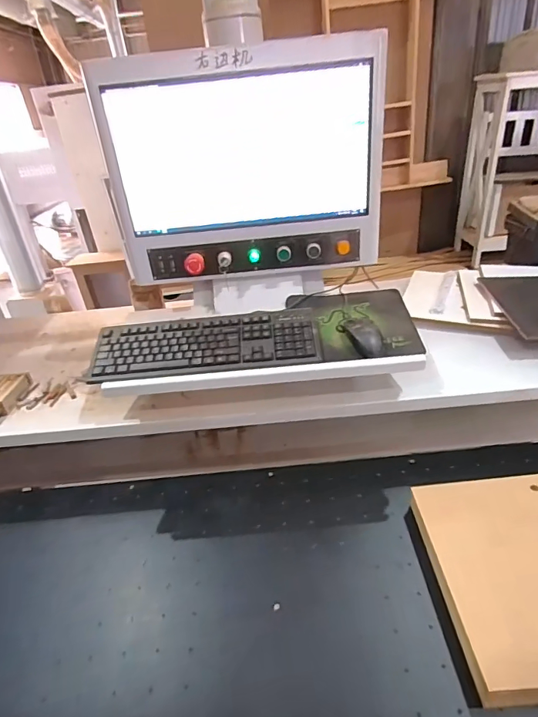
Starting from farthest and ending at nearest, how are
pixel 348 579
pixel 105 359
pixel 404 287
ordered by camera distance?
pixel 404 287, pixel 105 359, pixel 348 579

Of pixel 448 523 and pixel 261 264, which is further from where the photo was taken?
pixel 261 264

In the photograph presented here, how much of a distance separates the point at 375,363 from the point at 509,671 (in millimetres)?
472

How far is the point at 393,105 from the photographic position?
6.353 ft

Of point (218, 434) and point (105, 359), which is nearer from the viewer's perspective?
point (105, 359)

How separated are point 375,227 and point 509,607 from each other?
69.8 cm

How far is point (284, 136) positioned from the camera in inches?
31.96

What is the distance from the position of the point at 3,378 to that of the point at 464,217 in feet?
6.770

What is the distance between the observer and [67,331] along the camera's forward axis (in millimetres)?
1271

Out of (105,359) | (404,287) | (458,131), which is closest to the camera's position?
(105,359)

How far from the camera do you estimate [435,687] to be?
55.4 centimetres

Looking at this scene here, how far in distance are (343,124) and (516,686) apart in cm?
89.9

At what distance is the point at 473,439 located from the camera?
1171 millimetres

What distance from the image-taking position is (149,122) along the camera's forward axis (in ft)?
2.576

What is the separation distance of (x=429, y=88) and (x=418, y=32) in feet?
0.702

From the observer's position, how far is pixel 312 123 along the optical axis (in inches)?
31.49

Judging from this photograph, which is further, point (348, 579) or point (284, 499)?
point (284, 499)

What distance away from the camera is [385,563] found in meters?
0.694

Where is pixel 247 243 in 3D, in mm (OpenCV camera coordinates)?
(-44, -241, 896)

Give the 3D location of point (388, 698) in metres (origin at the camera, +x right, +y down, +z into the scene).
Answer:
(0.157, 0.444, 0.560)

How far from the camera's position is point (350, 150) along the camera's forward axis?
81.6 centimetres

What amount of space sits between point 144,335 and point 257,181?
37.9 cm

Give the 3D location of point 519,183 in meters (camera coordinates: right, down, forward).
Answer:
(1.163, -0.809, 1.986)
